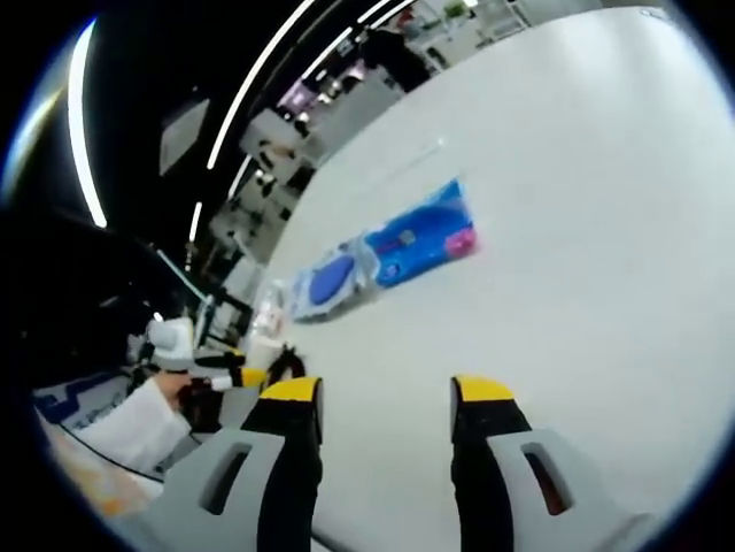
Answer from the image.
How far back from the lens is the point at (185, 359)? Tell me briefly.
Relative to the camera, the point at (185, 359) sits at a depth of 24.7 centimetres.
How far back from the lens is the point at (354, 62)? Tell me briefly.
Relative to the camera, the point at (354, 62) sits at a depth of 240.5 centimetres.
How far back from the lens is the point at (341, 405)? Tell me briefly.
Relative to the camera, the point at (341, 405) sits at a depth of 23.2 centimetres.
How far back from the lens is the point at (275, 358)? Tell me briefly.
Relative to the camera, the point at (275, 358) sits at a depth of 35.7 centimetres.
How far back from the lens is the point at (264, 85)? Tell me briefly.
Relative to the camera, the point at (264, 85) sits at a depth of 306.0 centimetres.
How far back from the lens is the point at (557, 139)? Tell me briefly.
Relative to the camera, the point at (557, 139) sits at a depth of 19.0 centimetres.
